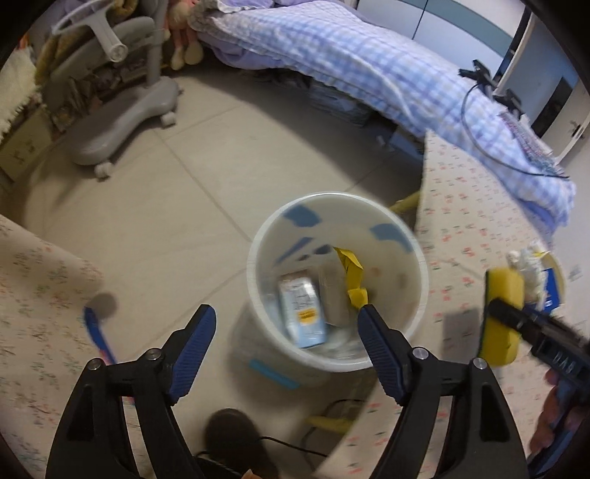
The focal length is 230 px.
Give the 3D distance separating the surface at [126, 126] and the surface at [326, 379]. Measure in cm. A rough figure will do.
Roughly 97 cm.
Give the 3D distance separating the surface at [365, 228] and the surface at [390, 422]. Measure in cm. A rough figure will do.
Roughly 22 cm.
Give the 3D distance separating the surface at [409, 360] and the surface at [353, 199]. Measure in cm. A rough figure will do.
Roughly 21 cm.
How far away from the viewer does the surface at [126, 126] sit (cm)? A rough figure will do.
Roughly 58 cm.
